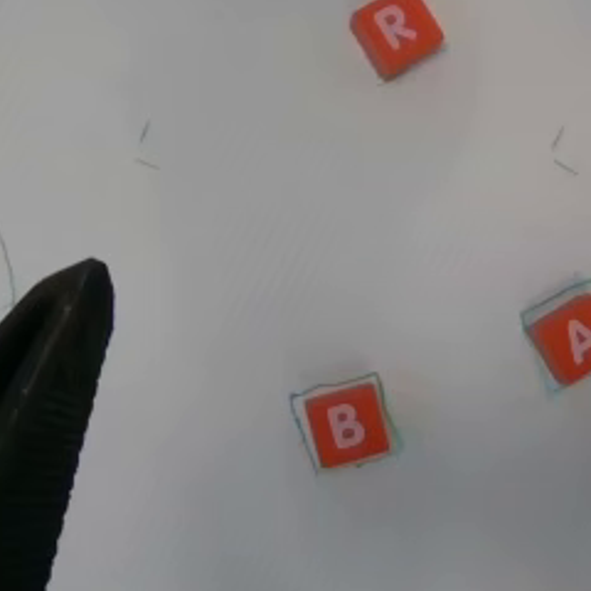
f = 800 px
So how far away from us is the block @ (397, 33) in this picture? 33.7 cm.
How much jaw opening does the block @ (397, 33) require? 3.2 cm.
